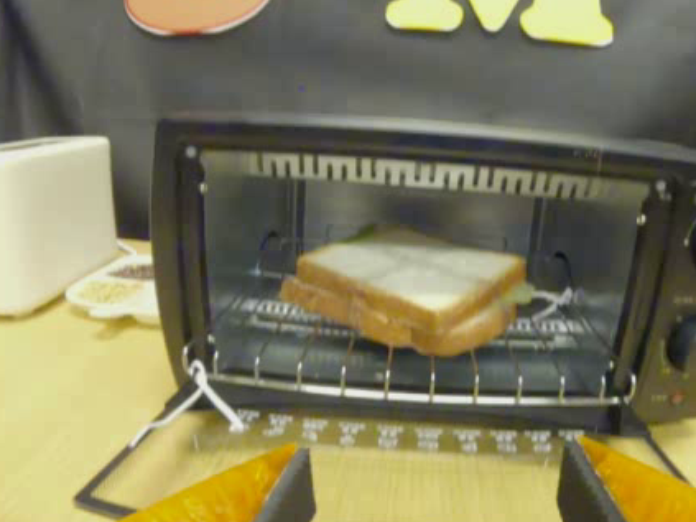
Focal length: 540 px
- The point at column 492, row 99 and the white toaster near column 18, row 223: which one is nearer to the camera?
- the white toaster near column 18, row 223
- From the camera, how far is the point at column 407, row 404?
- 28.1 centimetres
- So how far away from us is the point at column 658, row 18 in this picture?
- 65.1 centimetres
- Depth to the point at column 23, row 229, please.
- 41.3 centimetres
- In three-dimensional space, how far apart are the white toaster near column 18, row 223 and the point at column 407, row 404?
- 36.8 centimetres
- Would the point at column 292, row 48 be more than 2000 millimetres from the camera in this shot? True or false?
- false
